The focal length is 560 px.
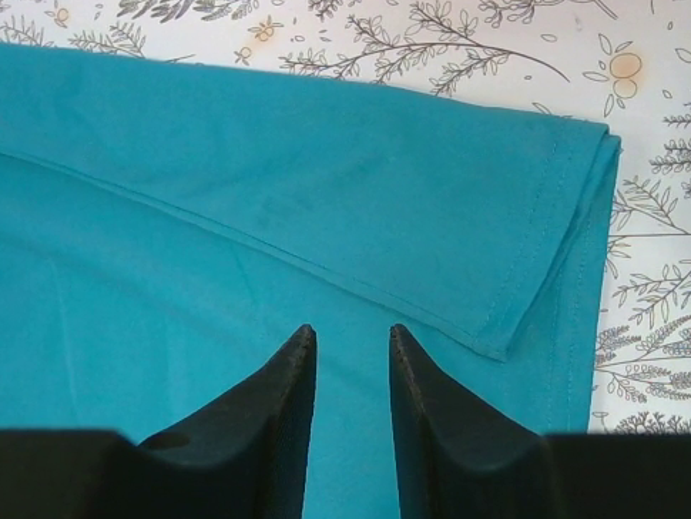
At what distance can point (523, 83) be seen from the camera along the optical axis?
25.4 cm

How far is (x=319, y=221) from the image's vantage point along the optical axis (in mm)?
279

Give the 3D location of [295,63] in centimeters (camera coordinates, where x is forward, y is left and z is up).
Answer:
(28.7, 2.5, 10.0)

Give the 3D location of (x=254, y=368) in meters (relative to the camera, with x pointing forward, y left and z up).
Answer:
(0.292, 0.047, -0.057)

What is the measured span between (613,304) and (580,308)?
14 mm

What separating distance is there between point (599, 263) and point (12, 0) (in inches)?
14.31

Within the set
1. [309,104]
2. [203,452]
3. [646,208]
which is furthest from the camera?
[309,104]

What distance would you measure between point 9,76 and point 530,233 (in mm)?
310

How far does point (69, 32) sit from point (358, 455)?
0.289m

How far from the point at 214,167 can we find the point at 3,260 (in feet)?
0.505

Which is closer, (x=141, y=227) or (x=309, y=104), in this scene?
(x=309, y=104)

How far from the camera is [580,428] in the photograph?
0.245 m

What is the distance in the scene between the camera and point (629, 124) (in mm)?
241

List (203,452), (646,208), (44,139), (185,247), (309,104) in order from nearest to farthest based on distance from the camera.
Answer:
(203,452)
(646,208)
(309,104)
(185,247)
(44,139)

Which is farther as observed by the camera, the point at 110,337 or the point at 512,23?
the point at 110,337

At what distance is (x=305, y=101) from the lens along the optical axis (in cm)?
28.1

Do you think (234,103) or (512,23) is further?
(234,103)

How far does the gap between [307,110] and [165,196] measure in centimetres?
9.0

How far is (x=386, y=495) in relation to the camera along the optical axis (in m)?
0.270

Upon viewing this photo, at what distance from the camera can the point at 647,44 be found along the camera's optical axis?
23.9cm

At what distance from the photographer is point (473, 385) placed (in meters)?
0.258

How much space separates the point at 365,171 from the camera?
0.273 m

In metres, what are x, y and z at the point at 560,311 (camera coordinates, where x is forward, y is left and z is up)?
(0.247, -0.096, -0.023)
